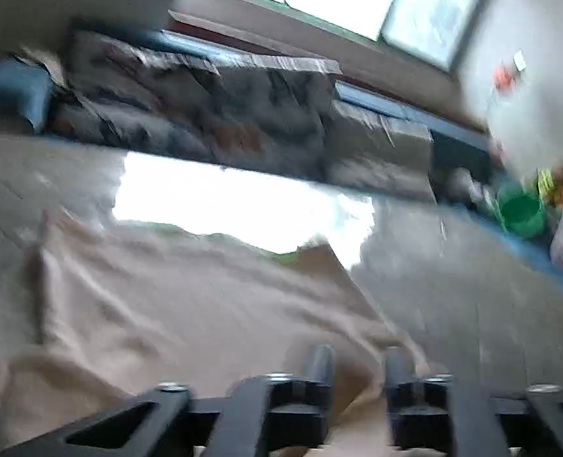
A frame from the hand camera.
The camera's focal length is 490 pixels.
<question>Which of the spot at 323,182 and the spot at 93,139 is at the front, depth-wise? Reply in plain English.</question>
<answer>Comparing the spot at 323,182 with the spot at 93,139, the nearer to the camera is the spot at 93,139.</answer>
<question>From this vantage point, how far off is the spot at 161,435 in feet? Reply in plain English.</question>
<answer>In camera coordinates, the spot at 161,435 has a depth of 0.3 ft.</answer>
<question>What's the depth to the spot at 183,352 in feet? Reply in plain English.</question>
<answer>The distance between the lens and the spot at 183,352 is 1.0 ft.</answer>
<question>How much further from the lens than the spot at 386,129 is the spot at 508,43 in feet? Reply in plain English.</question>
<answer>How much farther the spot at 508,43 is than the spot at 386,129 from the camera: 1.7 ft.</answer>
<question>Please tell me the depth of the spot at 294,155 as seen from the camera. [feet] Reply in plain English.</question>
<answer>The range from the camera to the spot at 294,155 is 6.6 ft.</answer>
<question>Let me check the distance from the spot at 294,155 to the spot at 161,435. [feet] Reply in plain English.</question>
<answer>The spot at 294,155 and the spot at 161,435 sit about 6.4 ft from each other.</answer>
